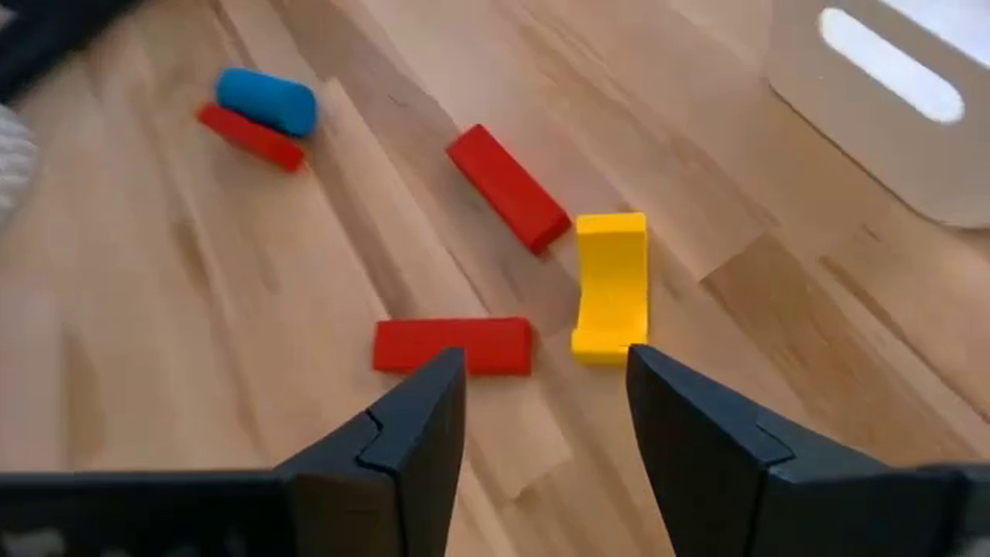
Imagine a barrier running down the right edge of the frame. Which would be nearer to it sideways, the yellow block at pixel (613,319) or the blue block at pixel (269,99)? the yellow block
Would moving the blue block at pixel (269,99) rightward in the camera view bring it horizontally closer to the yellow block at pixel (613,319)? yes
